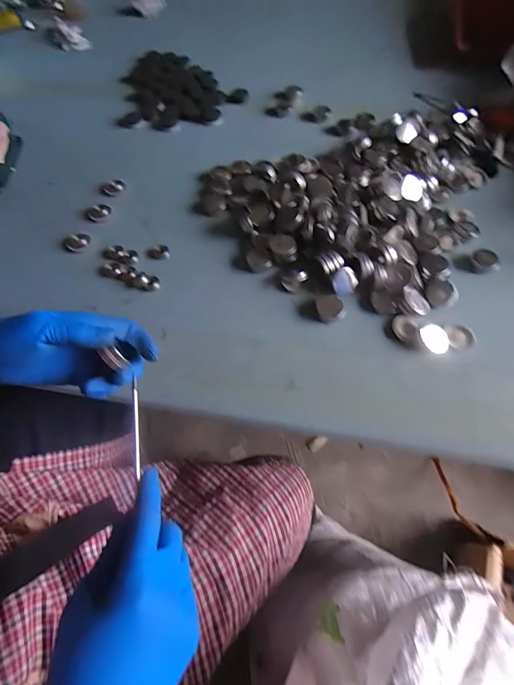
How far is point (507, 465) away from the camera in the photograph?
37.1 cm

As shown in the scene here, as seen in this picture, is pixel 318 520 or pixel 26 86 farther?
pixel 318 520

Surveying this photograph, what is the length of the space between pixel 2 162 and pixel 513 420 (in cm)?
78.2

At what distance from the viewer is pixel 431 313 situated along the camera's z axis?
0.431m

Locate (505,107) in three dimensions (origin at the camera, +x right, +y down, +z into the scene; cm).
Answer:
(42.7, -40.8, 62.4)

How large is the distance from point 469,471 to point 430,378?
0.826 m

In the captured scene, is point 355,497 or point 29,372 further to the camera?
point 355,497

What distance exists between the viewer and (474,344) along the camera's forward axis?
16.57 inches

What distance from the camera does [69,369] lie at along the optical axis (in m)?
0.299

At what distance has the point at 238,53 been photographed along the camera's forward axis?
1.170m

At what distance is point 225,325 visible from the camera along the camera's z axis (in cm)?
42.7

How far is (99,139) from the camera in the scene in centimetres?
60.5

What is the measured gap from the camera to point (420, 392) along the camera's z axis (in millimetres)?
394

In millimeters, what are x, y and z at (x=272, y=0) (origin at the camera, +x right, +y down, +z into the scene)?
(48, -1077, 1070)

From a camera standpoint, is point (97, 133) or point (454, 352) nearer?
point (454, 352)

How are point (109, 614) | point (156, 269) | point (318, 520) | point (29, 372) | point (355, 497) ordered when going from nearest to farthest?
point (109, 614)
point (29, 372)
point (156, 269)
point (318, 520)
point (355, 497)

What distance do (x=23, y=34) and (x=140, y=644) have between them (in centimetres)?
120.8

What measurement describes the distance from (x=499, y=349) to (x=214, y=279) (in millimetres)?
344

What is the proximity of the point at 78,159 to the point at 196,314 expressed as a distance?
1.268 feet

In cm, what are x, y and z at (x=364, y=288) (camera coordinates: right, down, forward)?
(13.1, -6.9, 44.6)

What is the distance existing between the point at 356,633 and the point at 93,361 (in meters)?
0.461

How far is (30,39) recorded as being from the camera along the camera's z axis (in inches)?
31.29

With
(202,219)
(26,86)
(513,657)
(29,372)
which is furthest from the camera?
(26,86)
